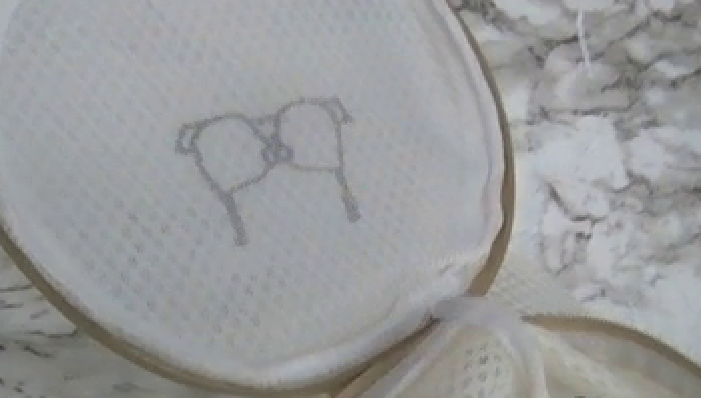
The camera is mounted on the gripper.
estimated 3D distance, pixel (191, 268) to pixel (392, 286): 2.3 inches
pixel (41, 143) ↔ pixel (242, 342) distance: 2.8 inches
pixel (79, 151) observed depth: 8.9 inches
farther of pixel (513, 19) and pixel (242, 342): pixel (513, 19)
